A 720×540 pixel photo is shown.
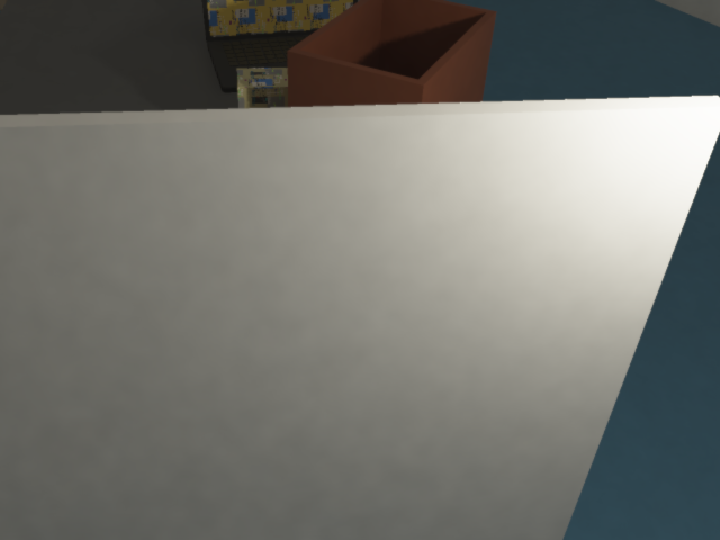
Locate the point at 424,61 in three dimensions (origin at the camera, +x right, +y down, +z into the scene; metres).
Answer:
(0.108, -0.348, 1.283)

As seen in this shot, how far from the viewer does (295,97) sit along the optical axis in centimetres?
108.2

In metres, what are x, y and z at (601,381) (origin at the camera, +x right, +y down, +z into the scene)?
(0.279, 0.129, 0.889)

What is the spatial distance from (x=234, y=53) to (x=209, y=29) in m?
0.083

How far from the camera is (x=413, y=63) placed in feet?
4.248

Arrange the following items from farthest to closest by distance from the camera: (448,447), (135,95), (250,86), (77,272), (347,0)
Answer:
(347,0), (135,95), (250,86), (448,447), (77,272)

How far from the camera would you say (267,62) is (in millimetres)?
1501

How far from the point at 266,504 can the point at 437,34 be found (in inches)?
30.42

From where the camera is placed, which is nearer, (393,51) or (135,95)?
(393,51)

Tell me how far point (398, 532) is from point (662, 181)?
58.1 centimetres

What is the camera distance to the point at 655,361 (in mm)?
1906

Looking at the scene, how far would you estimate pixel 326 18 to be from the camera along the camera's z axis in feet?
5.292

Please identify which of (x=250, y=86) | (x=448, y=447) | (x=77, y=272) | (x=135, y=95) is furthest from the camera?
(x=135, y=95)

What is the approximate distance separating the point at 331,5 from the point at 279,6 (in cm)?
10.9

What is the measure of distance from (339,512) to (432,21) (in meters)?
0.767

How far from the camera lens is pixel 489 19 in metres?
1.174

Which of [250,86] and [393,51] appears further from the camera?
[393,51]

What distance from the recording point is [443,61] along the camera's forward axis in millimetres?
1042

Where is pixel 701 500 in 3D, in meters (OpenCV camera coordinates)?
(0.709, 0.478, 1.597)

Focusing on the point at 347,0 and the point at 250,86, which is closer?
the point at 250,86

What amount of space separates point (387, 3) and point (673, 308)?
125.7 centimetres

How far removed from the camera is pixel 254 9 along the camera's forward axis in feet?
5.130

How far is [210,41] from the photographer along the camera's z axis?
1.567 meters
